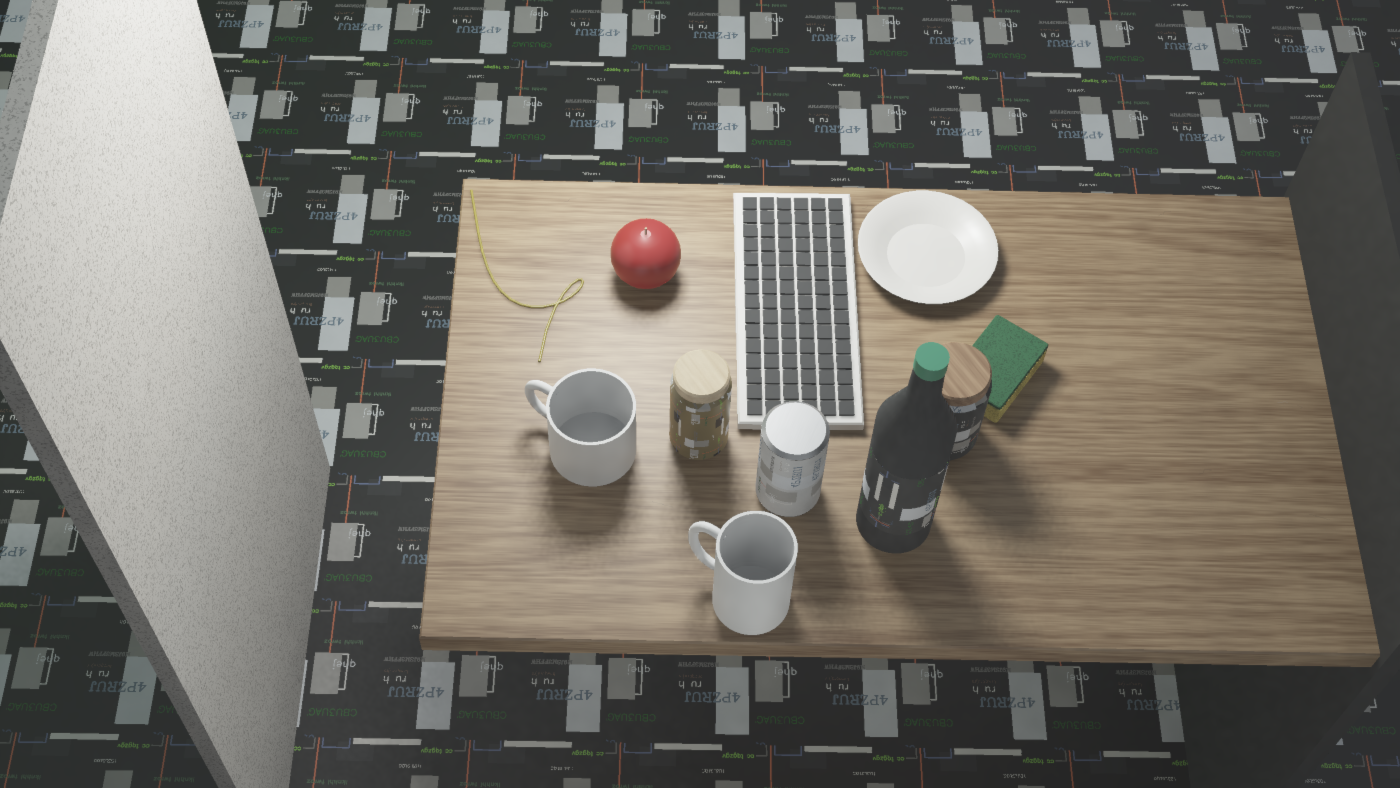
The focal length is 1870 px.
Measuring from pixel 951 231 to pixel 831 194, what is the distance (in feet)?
0.46

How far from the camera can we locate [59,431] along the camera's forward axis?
148.4 centimetres

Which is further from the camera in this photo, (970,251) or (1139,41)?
(1139,41)

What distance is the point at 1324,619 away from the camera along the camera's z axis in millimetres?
1837

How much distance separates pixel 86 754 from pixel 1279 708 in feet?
4.92

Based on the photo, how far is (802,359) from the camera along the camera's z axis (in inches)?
77.30

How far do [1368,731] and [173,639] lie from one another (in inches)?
62.10

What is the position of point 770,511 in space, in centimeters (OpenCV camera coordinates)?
(7.1, 11.8, 188.0)

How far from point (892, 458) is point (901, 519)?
0.11m

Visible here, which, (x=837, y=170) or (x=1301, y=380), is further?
(x=837, y=170)

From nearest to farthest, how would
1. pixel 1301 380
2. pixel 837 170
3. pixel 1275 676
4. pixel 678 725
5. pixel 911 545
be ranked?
pixel 911 545, pixel 1301 380, pixel 1275 676, pixel 678 725, pixel 837 170

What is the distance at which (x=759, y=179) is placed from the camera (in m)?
2.98

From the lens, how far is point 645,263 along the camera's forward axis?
197.3 centimetres

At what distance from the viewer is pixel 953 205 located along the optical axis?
207.7 cm

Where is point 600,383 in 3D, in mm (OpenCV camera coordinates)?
(-100, -11, 1890)

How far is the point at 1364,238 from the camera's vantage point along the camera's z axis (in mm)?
1883

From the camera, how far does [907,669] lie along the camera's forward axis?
2539 millimetres
